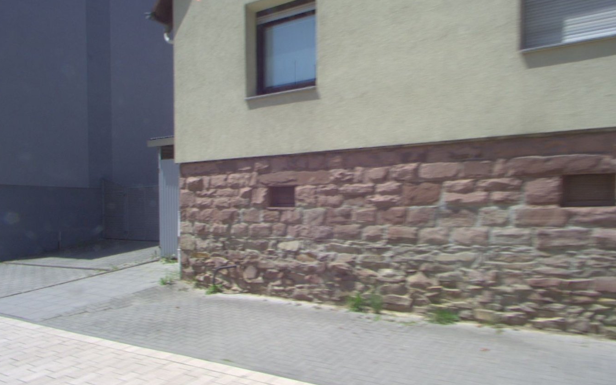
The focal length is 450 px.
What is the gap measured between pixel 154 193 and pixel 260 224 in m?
6.88

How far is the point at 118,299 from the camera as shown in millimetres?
6626

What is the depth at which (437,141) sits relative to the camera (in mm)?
5371

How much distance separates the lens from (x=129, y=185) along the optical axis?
14827mm

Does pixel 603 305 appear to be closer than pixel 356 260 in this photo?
Yes

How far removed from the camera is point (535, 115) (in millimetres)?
4840

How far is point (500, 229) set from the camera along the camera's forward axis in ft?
16.6

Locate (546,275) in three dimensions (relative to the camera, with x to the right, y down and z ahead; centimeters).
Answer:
(254, 85, 478)

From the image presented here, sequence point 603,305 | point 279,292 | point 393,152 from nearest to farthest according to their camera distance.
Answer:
point 603,305 < point 393,152 < point 279,292

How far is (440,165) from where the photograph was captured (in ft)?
17.6

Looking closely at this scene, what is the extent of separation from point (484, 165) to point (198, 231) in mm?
4578

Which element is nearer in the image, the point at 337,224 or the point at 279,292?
the point at 337,224

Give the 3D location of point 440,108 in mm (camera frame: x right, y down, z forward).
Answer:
(1552, -937, 5372)

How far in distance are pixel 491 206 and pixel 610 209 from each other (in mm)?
1120

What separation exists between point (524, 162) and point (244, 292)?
4323 mm

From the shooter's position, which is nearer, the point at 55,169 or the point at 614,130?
the point at 614,130

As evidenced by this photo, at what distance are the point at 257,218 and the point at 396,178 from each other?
2.27 meters

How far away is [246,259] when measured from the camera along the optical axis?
6956 mm

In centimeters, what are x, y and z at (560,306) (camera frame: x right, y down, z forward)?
(267, 116, 473)

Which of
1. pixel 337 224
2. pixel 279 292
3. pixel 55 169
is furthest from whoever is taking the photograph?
pixel 55 169

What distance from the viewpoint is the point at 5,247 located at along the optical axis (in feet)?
38.1

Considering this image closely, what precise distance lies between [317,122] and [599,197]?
341cm

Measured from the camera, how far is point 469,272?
17.1 feet
